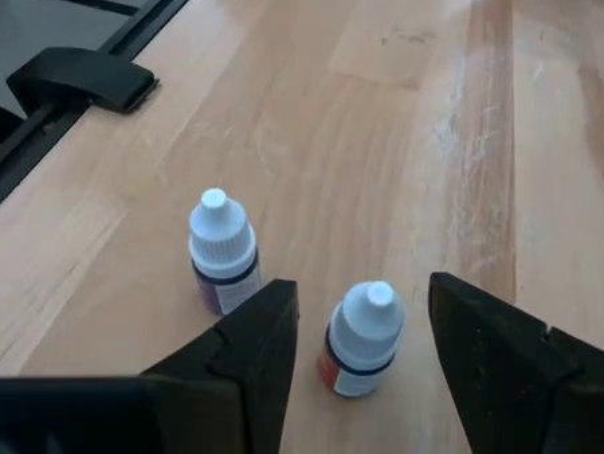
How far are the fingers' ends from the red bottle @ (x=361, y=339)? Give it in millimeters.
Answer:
roughly 15 millimeters
